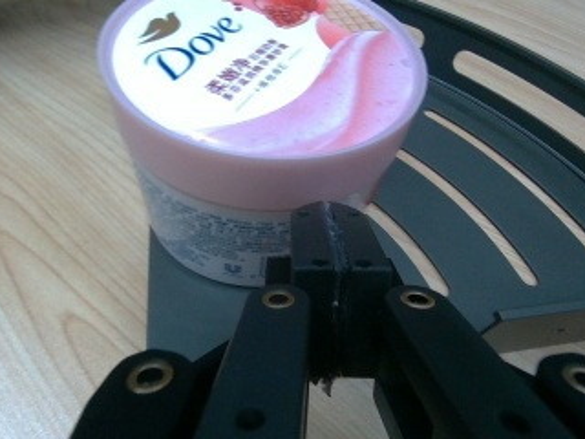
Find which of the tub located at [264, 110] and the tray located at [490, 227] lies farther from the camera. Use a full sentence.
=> For the tub located at [264, 110] versus the tray located at [490, 227], the deeper object is the tray.
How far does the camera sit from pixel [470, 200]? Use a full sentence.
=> Looking through the camera, pixel [470, 200] is about 0.190 metres away.
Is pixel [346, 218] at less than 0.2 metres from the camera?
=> Yep
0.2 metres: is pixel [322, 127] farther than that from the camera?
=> Nope
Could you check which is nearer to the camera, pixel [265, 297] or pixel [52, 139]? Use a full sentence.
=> In the depth comparison of pixel [265, 297] and pixel [52, 139], the closer one is pixel [265, 297].
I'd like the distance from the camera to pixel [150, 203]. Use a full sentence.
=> The camera is separated from pixel [150, 203] by 0.134 metres.
